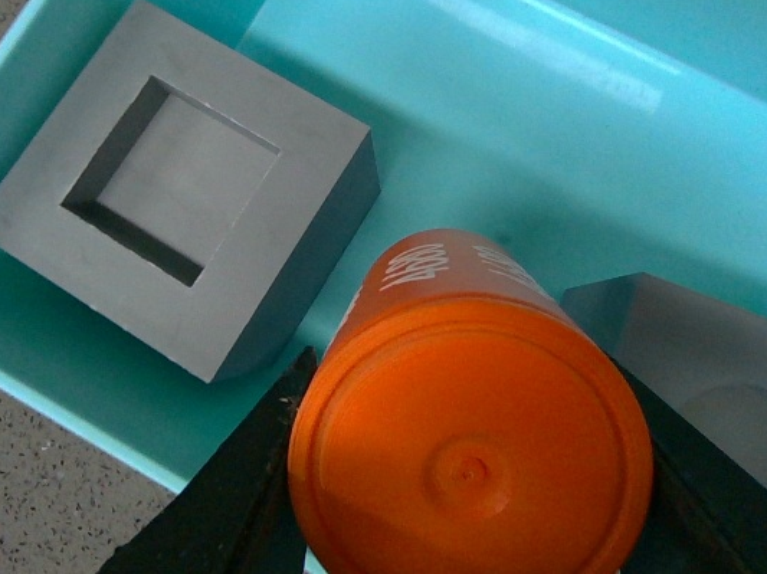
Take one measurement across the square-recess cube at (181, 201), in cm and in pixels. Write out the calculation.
Physical size ≈ 8.8 cm
Endpoints: (107, 316), (267, 71)
Apparent size = √((267 - 107)² + (316 - 71)²) = 293 px
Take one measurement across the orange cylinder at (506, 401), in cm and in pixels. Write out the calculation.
Physical size ≈ 4.2 cm
Endpoints: (302, 401), (635, 401)
Apparent size = 635 - 302 = 333 px
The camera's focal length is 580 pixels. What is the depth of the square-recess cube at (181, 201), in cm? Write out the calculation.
Depth = focal length × physical size / apparent size = 580 × 8.8 / 293 = 17.4 cm
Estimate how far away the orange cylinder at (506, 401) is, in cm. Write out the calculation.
Depth = focal length × physical size / apparent size = 580 × 4.2 / 333 = 7.3 cm
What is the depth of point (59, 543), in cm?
23.5
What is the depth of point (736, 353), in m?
0.162
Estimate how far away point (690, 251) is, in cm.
24.5
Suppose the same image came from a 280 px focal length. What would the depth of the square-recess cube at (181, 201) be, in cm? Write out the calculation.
Depth = focal length × physical size / apparent size = 280 × 8.8 / 293 = 8.4 cm
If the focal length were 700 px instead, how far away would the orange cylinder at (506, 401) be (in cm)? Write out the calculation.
Depth = focal length × physical size / apparent size = 700 × 4.2 / 333 = 8.8 cm
